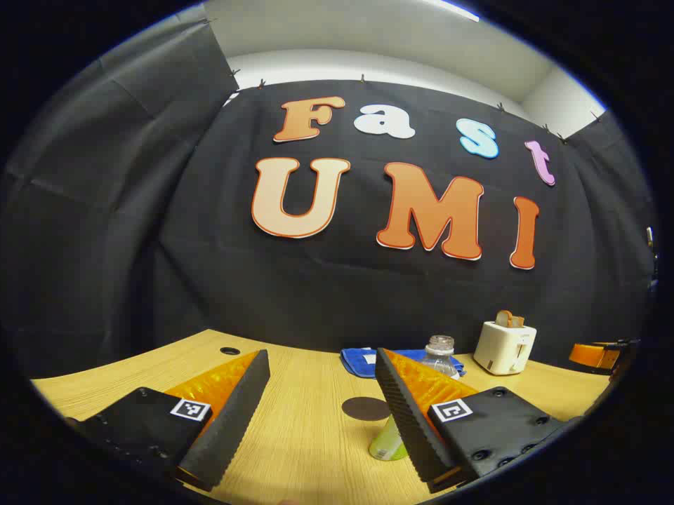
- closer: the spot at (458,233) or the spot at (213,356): the spot at (213,356)
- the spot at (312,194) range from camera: 0.693 meters
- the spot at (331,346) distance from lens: 0.639 meters
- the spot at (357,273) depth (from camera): 0.658 meters
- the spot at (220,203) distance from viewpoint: 0.665 meters
